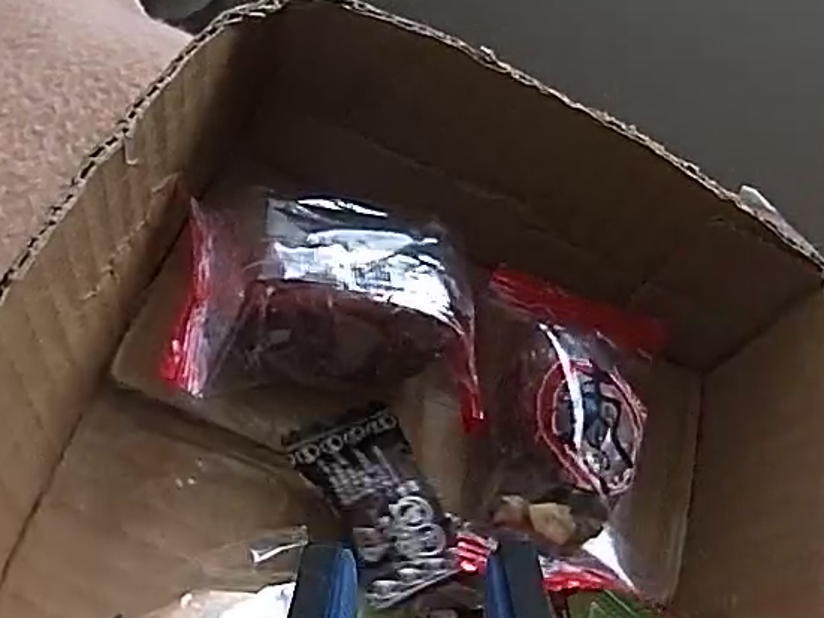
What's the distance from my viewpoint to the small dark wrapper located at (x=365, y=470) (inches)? Around 8.0 inches.
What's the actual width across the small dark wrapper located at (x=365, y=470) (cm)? Around 2.1 centimetres.
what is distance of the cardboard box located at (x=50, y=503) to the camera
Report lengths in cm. Around 19.1 centimetres.
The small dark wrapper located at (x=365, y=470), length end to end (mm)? Around 43 millimetres.
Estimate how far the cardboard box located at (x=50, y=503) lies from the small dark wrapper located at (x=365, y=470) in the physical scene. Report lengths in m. Around 0.071 metres.
